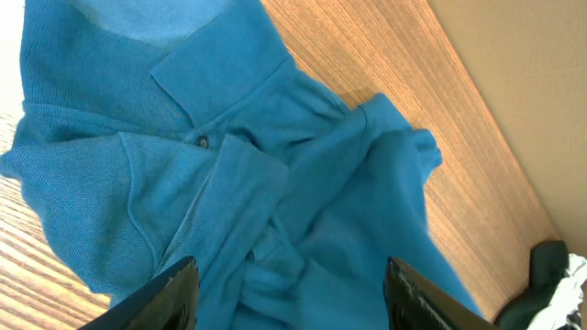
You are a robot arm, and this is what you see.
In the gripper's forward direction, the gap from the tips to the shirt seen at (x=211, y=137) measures 18 centimeters.
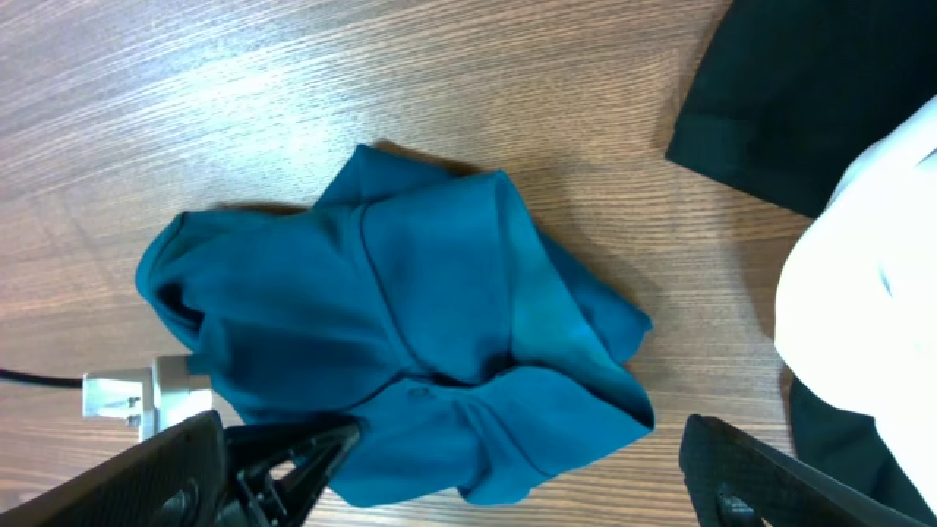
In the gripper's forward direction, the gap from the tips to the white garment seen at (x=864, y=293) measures 11 centimeters.
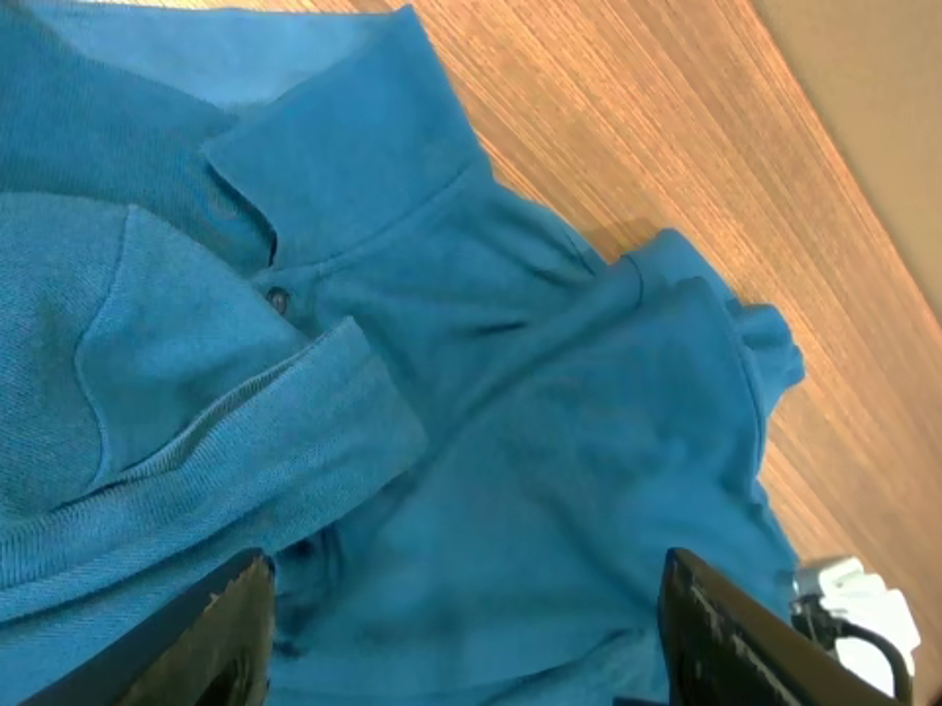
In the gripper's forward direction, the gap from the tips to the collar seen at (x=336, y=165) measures 21 centimeters.
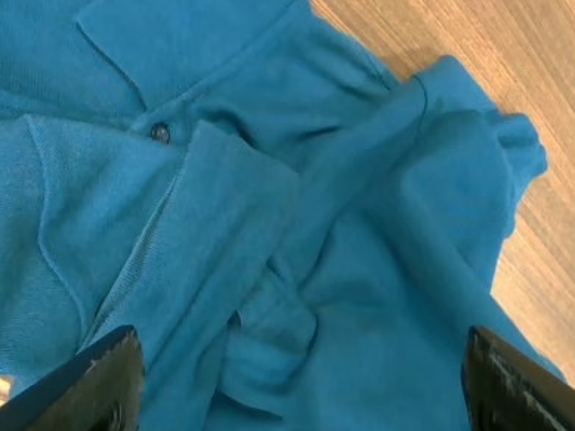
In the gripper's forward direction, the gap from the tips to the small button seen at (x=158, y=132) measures 16 centimeters.
